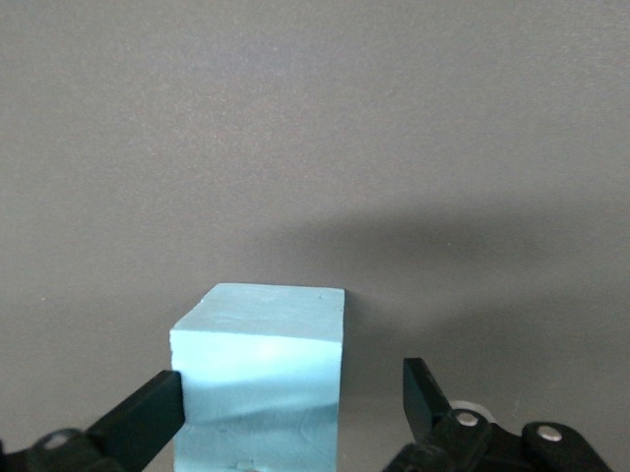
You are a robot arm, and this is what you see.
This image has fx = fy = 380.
Looking through the camera, the blue block @ (261, 378) is about 5.2 inches away.
Looking through the camera, point (475, 288) is about 7.1 inches away.
Looking through the camera, point (443, 292) is about 7.2 inches away.
Looking through the camera, point (498, 410) is about 7.5 inches away.
Looking through the camera, point (522, 306) is about 7.1 inches away.
Looking through the camera, point (53, 434) is about 4.3 inches away.
Point (264, 167) appears at a camera distance of 7.0 inches.
